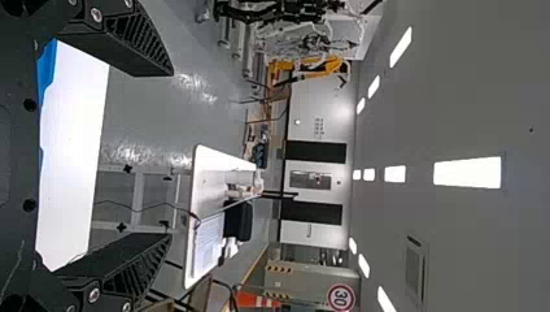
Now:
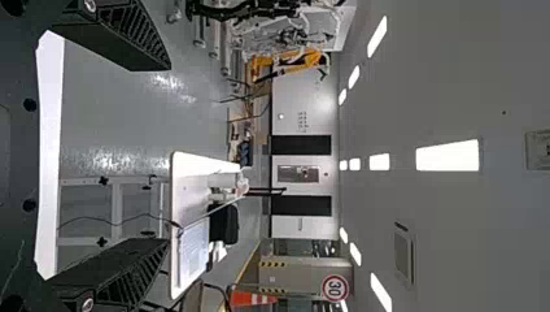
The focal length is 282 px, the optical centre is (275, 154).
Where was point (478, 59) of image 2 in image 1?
[505, 74]
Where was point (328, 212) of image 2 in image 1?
[338, 221]
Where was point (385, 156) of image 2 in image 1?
[401, 168]
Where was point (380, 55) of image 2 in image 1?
[402, 66]
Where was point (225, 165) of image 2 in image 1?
[242, 164]
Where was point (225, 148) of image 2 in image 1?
[240, 149]
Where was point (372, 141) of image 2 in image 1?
[388, 152]
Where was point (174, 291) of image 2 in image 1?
[187, 281]
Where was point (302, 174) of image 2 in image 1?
[315, 181]
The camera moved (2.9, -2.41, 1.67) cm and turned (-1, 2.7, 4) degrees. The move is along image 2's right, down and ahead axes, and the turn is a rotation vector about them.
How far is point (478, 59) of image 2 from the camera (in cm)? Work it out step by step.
In image 1: (505, 74)
Lens distortion: small
Corrected for the turn = (505, 74) rotated by (1, -2.7, -4) degrees = (479, 57)
Parallax in y = 57 - 59 = -2 px, too small to triangulate
Depth by eye: about 240.8 cm
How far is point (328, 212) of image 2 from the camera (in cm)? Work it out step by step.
In image 1: (338, 221)
Lens distortion: small
Corrected for the turn = (338, 221) rotated by (1, -2.7, -4) degrees = (328, 211)
Parallax in y = 211 - 212 = -1 px, too small to triangulate
Depth by eye: about 963.7 cm
